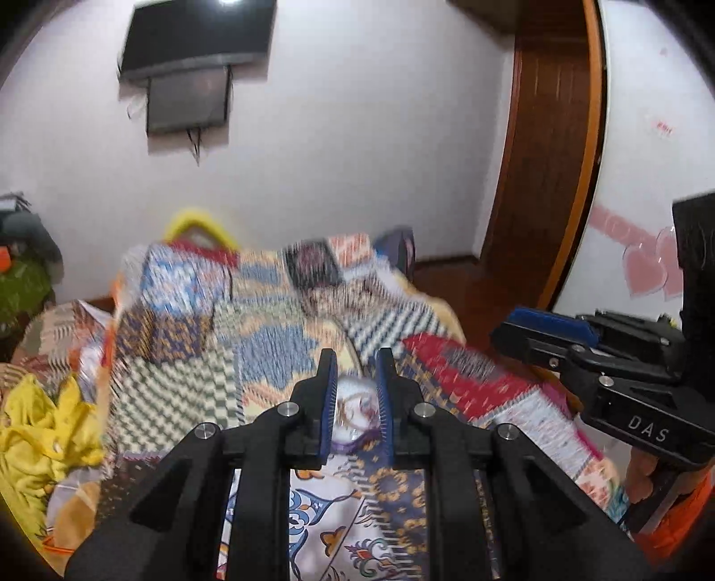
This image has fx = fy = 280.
From where this photo was taken, how far away is the purple-rimmed heart-shaped tray at pixel (357,439)? No need to be exact.
around 11 in

What depth does the camera see the wooden door at pixel (549,148) at? No need to be exact.
around 53 in

I'd like the distance from the camera to the spot at pixel (277,125). No need to be exact.
around 44 in

What's the depth of the spot at pixel (307,408) in this frame? No need to be exact.
around 3 in

What's the z-distance of the spot at pixel (211,100) from the camera? No need to be exact.
around 34 in

